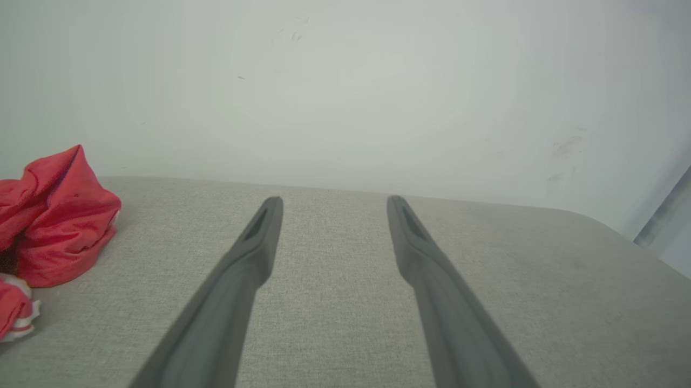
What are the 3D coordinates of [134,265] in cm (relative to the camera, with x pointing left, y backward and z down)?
(21.4, -26.2, 8.2)

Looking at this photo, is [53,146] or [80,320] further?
[53,146]

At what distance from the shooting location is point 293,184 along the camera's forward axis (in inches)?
25.55

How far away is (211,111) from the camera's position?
556 millimetres

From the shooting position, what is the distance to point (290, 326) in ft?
0.754

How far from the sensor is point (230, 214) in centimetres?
36.7

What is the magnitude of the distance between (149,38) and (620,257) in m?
0.937

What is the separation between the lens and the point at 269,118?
576mm

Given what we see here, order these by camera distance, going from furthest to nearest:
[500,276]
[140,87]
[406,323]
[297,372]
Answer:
[140,87], [500,276], [406,323], [297,372]

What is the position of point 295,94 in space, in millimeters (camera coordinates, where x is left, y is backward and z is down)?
(102, -560, -195)

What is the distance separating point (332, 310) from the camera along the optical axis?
250 millimetres

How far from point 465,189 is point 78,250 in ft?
2.483

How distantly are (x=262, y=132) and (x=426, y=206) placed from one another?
38.2 centimetres

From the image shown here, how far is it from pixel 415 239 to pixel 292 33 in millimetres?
547

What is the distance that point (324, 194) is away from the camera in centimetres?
47.1

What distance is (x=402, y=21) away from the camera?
0.522 meters

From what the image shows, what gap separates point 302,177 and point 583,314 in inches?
21.52

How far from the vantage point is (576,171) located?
0.733 m

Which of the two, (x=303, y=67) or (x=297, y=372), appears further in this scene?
(x=303, y=67)

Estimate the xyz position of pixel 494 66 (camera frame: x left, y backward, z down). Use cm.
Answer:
(-34.0, -58.0, -26.9)

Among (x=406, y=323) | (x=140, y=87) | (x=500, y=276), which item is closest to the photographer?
(x=406, y=323)

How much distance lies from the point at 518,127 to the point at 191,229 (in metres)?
0.738

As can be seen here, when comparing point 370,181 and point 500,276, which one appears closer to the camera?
point 500,276
